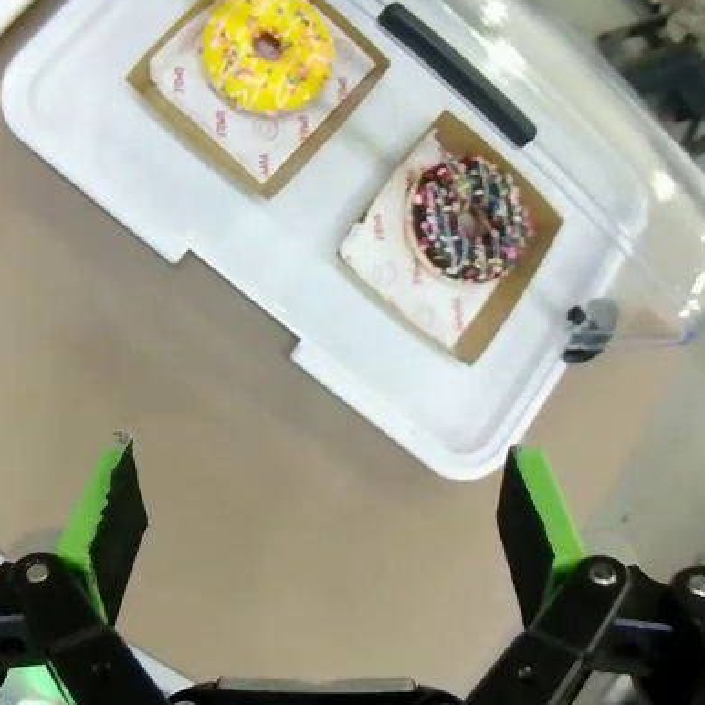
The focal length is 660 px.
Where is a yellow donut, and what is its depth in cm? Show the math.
Location: (265, 39)
Edges: (203, 51), (333, 51)
Apparent size = 333 - 203 = 130 px
Actual size ≈ 9.2 cm
Depth = focal length · actual size / apparent size = 660 · 9.2 / 130 = 46.7 cm
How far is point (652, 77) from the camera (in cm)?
129.9
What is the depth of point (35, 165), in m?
0.44
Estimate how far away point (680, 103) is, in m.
1.31
